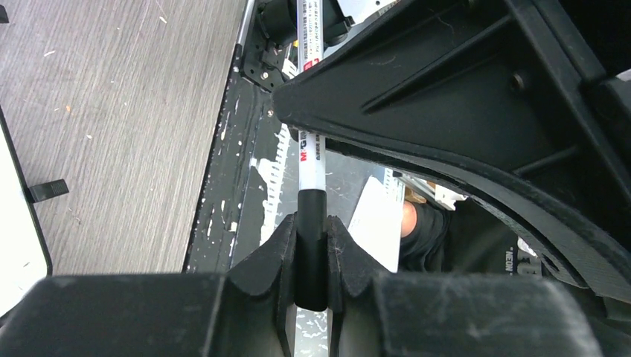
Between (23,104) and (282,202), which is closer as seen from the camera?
(23,104)

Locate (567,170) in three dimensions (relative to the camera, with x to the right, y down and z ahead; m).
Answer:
(0.068, -0.003, 0.085)

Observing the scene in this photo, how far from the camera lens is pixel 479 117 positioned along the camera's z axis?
9.6 centimetres

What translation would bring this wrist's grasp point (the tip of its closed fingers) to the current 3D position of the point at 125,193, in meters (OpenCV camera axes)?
(-0.194, -0.004, 0.180)

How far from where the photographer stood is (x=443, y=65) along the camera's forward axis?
9.6 cm

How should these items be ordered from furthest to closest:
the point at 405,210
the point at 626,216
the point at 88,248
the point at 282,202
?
the point at 405,210
the point at 282,202
the point at 88,248
the point at 626,216

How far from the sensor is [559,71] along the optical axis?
0.079 meters

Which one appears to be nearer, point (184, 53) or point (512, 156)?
point (512, 156)

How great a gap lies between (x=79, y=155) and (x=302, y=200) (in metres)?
0.285

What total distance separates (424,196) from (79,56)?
89.7cm

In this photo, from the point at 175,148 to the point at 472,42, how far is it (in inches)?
13.82

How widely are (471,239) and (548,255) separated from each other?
1.037m

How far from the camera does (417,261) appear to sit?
1082 mm

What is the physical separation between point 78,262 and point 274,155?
0.279 metres

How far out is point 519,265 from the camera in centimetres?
91.0

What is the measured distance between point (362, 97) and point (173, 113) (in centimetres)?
32.3

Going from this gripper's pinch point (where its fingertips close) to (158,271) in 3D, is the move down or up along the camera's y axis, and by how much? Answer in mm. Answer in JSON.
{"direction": "down", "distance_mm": 84}

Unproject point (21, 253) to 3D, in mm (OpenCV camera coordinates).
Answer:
(-215, 54, 233)

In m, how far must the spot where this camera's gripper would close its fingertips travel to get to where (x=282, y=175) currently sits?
0.363

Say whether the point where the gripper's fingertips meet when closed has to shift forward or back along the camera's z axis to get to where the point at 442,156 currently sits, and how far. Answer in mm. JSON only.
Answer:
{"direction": "back", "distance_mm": 54}

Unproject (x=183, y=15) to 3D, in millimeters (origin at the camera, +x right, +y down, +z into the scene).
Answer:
(-159, -199, 385)

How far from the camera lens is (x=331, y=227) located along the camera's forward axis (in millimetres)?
119

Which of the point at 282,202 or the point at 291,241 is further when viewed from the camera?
the point at 282,202

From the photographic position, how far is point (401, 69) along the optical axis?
0.346ft

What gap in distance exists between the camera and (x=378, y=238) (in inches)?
28.54

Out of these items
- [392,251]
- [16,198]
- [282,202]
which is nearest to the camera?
[16,198]

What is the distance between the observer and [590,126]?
0.076 metres
